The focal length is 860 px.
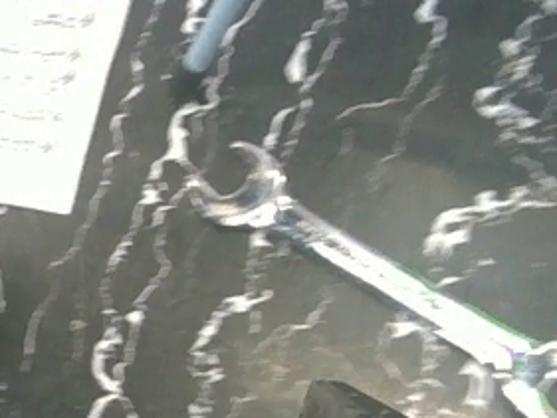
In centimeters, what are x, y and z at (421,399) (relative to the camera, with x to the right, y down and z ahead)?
(6.5, 9.0, 42.3)

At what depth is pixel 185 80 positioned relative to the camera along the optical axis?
1.651 feet

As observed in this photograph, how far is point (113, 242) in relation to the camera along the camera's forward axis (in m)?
0.472

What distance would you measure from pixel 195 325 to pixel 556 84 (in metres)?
0.215

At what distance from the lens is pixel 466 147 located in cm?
46.8

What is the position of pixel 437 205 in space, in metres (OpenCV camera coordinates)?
(0.075, -0.001, 0.458)

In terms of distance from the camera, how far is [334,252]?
0.451 metres

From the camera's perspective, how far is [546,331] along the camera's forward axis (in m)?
0.428

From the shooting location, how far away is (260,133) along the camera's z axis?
48.5cm

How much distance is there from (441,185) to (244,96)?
11.6cm

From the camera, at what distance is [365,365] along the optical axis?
0.432m

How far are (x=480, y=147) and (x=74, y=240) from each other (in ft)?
0.709

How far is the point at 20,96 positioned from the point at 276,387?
0.237 meters

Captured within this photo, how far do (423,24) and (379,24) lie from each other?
0.073ft

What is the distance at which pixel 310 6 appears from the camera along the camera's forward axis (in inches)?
20.11

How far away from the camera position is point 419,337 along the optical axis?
43.4 cm

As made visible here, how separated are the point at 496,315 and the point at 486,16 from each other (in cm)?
16.2

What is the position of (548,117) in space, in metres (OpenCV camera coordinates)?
(0.127, -0.043, 0.469)
